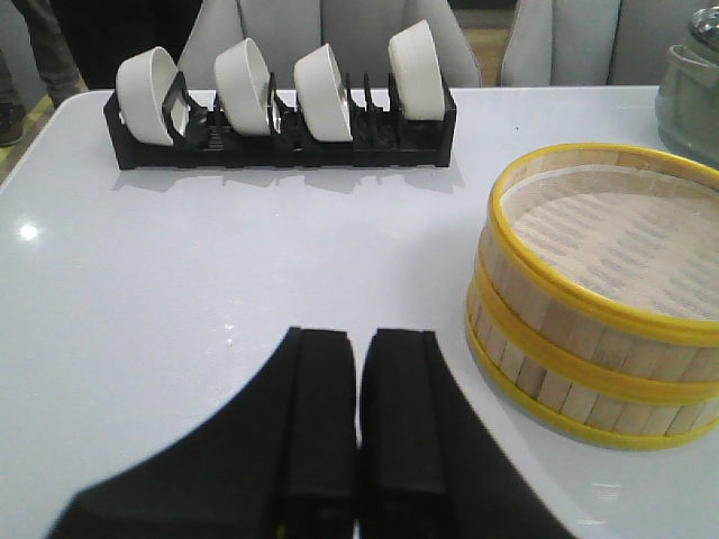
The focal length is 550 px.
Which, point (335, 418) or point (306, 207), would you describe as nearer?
point (335, 418)

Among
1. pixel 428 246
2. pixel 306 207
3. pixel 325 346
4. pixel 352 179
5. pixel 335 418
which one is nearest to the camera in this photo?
pixel 335 418

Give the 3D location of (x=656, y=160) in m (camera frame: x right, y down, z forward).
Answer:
(0.255, -0.073, 0.478)

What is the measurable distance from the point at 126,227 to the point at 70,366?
0.182 meters

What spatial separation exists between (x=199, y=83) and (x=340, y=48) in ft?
0.835

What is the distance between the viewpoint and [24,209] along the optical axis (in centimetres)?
60.4

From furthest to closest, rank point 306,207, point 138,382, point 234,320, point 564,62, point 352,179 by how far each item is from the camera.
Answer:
1. point 564,62
2. point 352,179
3. point 306,207
4. point 234,320
5. point 138,382

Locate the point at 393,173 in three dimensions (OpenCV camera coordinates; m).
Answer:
(0.041, -0.088, 0.680)

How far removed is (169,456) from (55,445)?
1.281ft

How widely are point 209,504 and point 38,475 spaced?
39.2 centimetres

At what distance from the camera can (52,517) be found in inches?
13.96

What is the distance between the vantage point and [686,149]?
2.344 ft

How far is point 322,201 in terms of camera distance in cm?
63.1

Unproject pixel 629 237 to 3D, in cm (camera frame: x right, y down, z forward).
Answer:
(21.5, -0.6, 44.4)

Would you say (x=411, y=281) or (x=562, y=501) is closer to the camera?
(x=562, y=501)

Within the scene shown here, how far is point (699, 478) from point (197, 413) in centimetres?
36.1

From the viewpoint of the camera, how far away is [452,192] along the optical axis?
25.64 inches

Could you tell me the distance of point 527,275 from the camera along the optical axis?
36.9 cm

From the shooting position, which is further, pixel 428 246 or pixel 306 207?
pixel 306 207

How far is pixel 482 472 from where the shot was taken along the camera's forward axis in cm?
7.6

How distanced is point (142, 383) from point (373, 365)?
15.00 inches

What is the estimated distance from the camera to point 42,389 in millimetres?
428

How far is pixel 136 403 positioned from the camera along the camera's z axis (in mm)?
419
